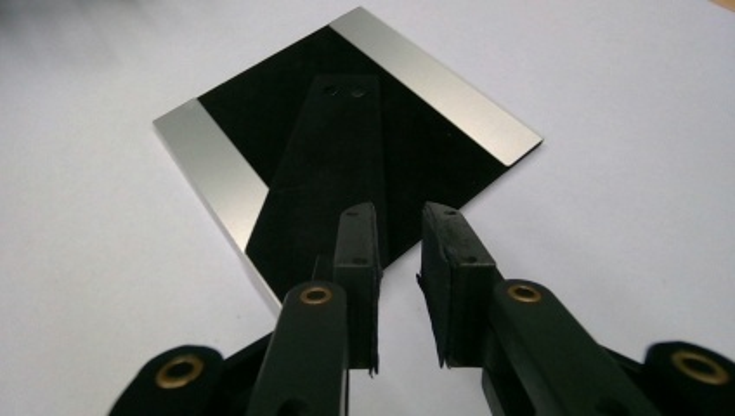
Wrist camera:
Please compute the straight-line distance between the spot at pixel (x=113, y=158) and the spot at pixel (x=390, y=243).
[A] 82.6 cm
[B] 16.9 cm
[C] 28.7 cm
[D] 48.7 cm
B
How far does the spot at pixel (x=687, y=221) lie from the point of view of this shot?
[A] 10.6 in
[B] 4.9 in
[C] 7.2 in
C
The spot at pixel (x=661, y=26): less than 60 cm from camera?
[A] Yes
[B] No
A
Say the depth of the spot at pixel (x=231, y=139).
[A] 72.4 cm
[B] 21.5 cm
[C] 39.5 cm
B
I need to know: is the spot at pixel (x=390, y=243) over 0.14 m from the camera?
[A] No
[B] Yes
B
